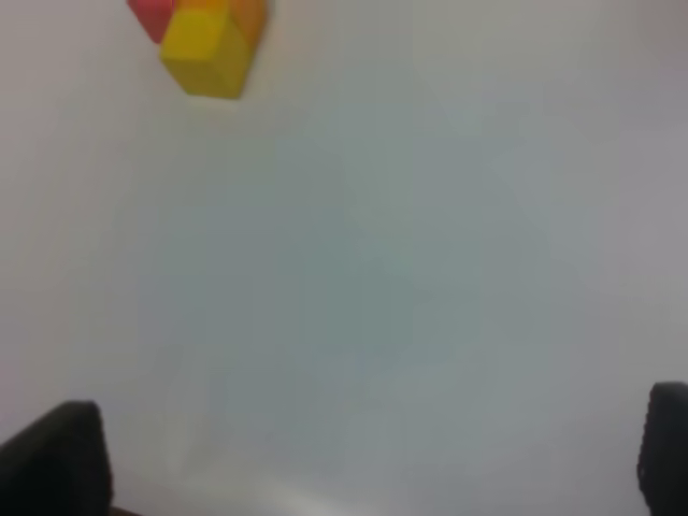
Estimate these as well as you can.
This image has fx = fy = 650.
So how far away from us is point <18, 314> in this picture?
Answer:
0.406 m.
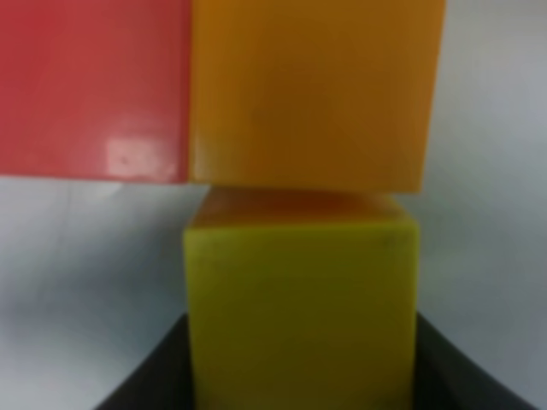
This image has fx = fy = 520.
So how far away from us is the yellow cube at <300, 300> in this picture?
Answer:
0.101 m.
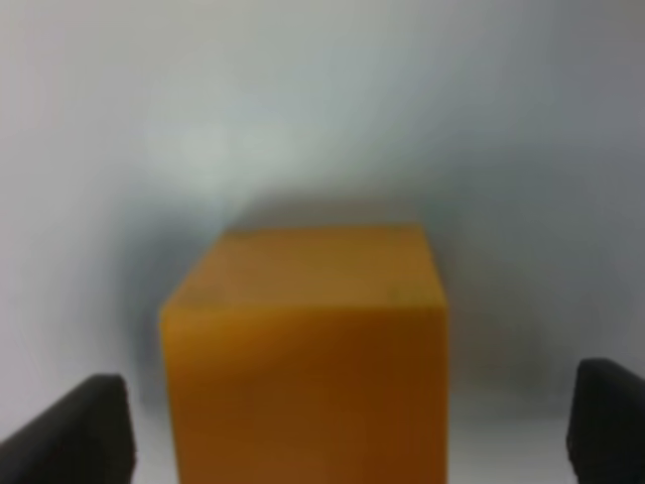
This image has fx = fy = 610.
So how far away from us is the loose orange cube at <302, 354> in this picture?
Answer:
0.085 m.
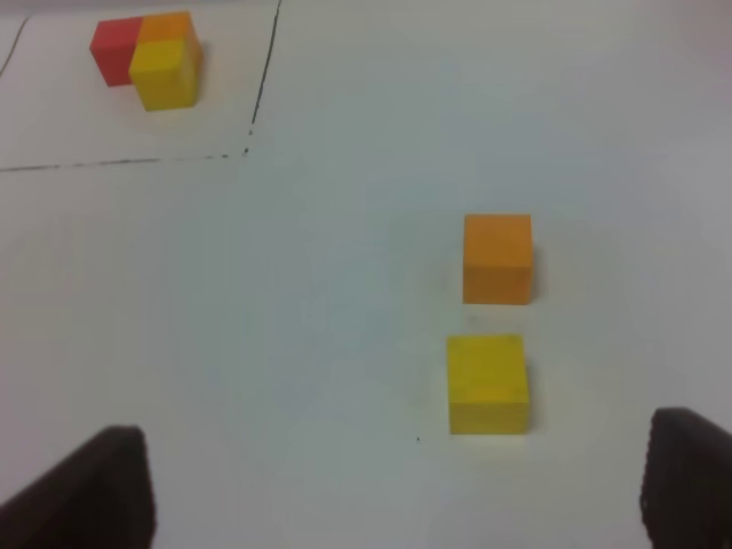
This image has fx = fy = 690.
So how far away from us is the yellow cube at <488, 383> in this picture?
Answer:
0.360 m.
